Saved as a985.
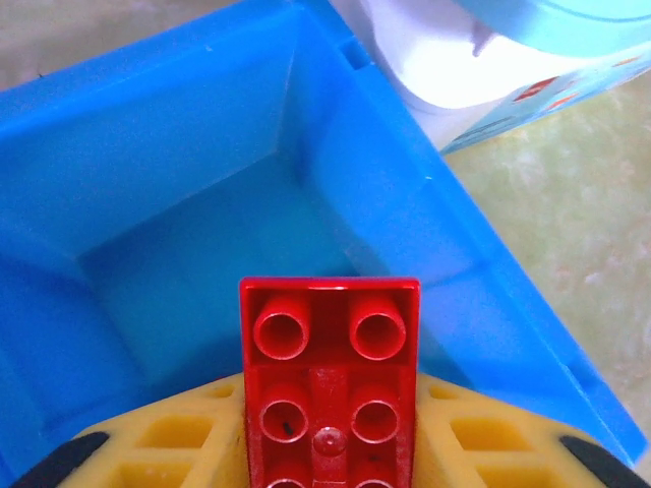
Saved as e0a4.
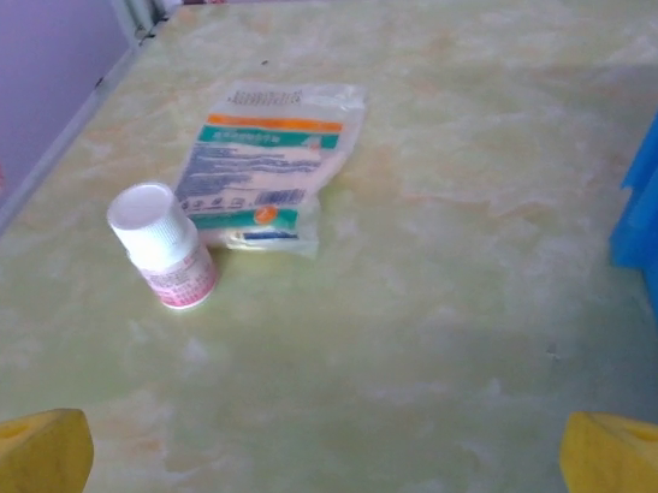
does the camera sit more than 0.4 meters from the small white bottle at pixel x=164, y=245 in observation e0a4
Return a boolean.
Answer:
False
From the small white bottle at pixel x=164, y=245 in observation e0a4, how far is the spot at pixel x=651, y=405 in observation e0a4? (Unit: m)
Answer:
I'd say 0.178 meters.
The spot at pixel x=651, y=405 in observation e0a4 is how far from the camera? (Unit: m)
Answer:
0.158 meters or so.
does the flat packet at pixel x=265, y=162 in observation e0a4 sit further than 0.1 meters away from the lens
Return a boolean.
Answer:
True
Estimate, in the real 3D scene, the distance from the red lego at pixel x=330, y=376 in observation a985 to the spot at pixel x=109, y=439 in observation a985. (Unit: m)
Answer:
It's about 0.037 meters.
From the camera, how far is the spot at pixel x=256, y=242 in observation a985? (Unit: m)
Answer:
The spot at pixel x=256, y=242 in observation a985 sits about 0.231 meters away.
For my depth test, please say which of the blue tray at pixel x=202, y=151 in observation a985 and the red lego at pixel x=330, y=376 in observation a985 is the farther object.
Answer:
The blue tray lies farther out.
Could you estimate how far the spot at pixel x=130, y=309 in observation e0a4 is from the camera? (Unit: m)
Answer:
The depth is 0.206 meters.
